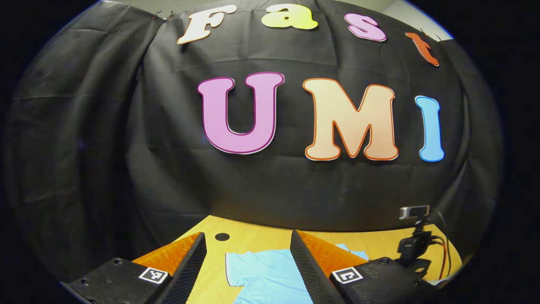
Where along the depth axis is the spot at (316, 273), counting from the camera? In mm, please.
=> 74 mm
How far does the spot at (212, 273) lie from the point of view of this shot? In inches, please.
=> 12.4 in
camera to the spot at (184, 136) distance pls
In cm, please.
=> 58.9 cm
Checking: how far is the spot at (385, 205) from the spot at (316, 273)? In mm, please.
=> 578 mm
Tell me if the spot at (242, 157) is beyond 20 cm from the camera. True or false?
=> True
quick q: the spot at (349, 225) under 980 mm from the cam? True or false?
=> True
